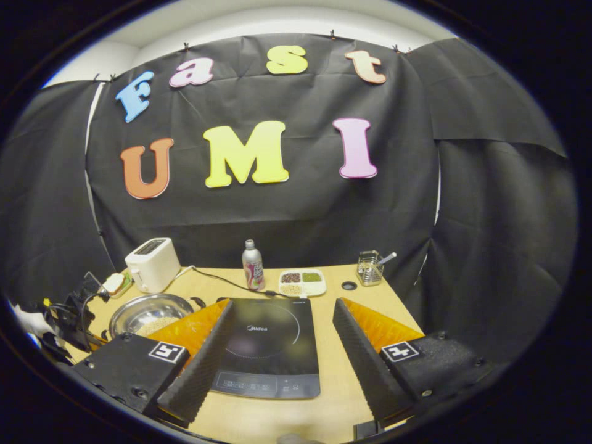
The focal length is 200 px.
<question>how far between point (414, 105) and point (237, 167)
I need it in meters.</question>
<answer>Roughly 0.961 meters.</answer>
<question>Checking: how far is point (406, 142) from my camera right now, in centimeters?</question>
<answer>76.3 centimeters, roughly.</answer>
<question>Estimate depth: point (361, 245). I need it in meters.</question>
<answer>About 0.888 meters.</answer>
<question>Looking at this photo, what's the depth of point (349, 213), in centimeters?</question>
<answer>It's roughly 84.3 centimeters from the lens.</answer>
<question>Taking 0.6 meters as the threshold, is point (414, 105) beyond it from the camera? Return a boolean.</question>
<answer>true</answer>
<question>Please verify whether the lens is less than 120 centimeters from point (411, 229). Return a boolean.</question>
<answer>true</answer>
